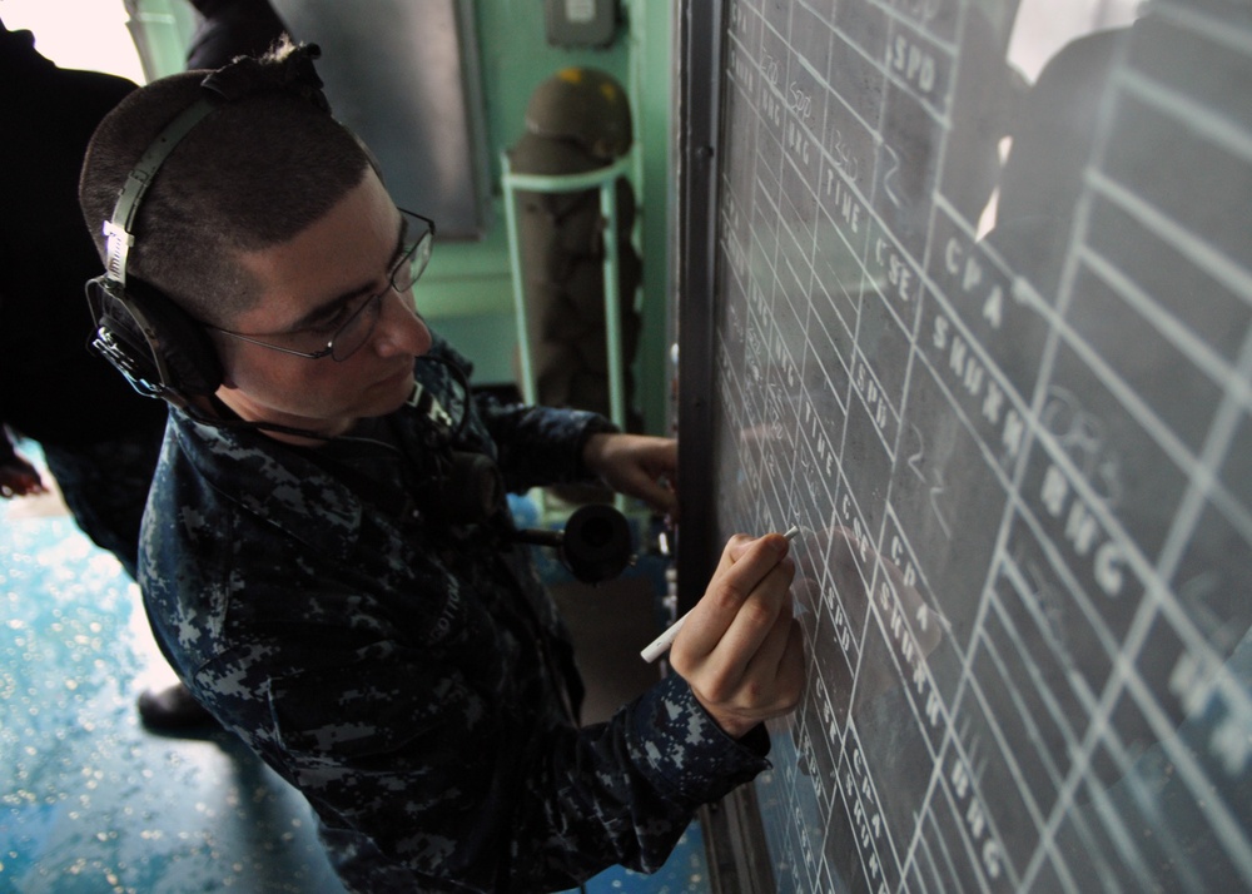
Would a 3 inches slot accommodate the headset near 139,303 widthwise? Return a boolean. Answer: False
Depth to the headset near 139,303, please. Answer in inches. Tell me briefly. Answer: Along the camera's viewing axis, the headset near 139,303 is 27.4 inches out.
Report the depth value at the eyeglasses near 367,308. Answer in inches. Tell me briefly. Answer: The eyeglasses near 367,308 is at a depth of 29.3 inches.
